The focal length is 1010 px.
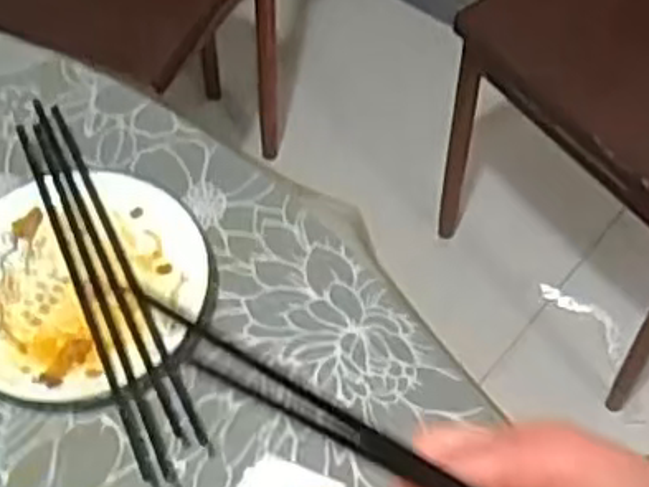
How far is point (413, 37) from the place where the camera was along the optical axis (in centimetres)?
188.2

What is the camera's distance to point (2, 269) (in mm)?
627

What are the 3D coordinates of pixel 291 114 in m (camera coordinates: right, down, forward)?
(-0.057, -0.224, 1.786)

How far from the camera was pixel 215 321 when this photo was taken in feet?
2.006

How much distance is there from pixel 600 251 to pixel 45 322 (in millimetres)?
1130

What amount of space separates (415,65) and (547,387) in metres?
0.727

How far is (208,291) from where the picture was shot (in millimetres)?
614

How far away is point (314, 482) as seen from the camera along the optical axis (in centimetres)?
53.6

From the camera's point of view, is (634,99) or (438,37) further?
(438,37)

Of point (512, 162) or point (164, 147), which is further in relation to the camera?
point (512, 162)

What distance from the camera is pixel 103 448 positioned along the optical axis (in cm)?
56.5

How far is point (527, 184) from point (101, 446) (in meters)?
1.131

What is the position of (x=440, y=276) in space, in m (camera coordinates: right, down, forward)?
(0.177, 0.051, 1.546)

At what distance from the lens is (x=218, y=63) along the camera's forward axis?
5.636ft

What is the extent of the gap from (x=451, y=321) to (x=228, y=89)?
0.560 metres

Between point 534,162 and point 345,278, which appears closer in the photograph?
point 345,278

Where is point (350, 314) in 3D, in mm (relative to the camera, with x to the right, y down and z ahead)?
(16, 43, 614)

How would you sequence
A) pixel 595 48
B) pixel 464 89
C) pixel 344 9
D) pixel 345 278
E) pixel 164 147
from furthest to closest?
pixel 344 9
pixel 464 89
pixel 595 48
pixel 164 147
pixel 345 278

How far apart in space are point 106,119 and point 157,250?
12.6 cm

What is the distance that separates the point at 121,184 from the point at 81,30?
0.790 m

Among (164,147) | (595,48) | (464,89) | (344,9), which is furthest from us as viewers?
(344,9)

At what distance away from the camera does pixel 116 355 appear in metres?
0.582

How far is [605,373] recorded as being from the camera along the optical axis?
4.619 feet
